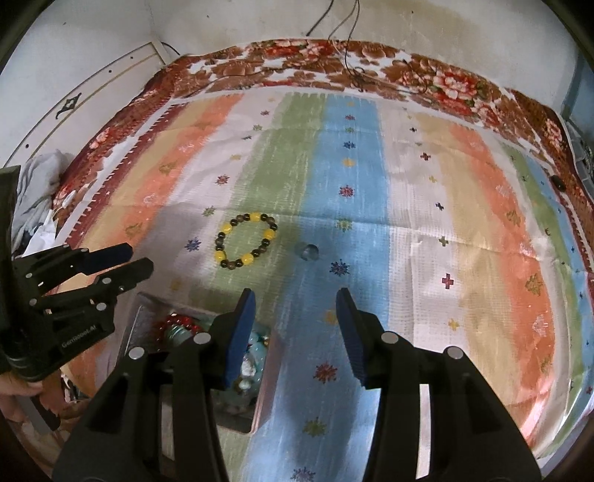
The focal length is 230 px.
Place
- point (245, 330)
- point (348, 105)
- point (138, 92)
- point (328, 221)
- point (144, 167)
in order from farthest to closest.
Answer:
point (138, 92) → point (348, 105) → point (144, 167) → point (328, 221) → point (245, 330)

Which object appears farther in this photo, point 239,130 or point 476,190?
point 239,130

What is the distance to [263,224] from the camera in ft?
0.965

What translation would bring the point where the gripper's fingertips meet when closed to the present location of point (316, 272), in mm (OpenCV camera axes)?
(21, 1, 127)

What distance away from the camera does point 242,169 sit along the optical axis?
13.88 inches

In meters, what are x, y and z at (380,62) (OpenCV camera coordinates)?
(0.300, -0.638, 0.592)

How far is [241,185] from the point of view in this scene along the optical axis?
333 millimetres

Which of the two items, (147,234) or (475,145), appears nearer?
(147,234)

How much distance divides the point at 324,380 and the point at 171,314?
17.6cm

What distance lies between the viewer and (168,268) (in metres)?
0.264

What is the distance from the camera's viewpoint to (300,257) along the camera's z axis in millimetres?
267

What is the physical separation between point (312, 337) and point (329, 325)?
0.022 meters

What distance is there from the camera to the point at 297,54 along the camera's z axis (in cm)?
65.9

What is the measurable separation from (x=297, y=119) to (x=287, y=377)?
1.488 ft

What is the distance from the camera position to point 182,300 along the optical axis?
0.242 metres

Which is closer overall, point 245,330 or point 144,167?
point 245,330

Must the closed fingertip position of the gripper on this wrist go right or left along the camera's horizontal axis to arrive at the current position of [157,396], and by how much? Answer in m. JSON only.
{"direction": "left", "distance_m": 0.050}

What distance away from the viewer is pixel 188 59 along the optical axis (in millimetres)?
731

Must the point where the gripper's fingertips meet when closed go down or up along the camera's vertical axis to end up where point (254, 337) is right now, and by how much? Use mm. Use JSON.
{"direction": "down", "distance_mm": 61}

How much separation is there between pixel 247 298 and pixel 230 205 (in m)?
0.229

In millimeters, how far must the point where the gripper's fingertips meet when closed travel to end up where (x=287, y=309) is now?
114

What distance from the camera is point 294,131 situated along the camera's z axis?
1.328 ft

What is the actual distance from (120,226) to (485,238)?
1.956ft

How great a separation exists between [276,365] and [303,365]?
0.033m

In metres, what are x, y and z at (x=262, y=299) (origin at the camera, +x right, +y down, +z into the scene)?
(-0.038, 0.065, 0.244)

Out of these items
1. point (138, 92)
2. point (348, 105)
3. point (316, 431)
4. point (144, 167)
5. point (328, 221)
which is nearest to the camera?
point (316, 431)

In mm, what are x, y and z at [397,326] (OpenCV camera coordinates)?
(106, 91, 213)
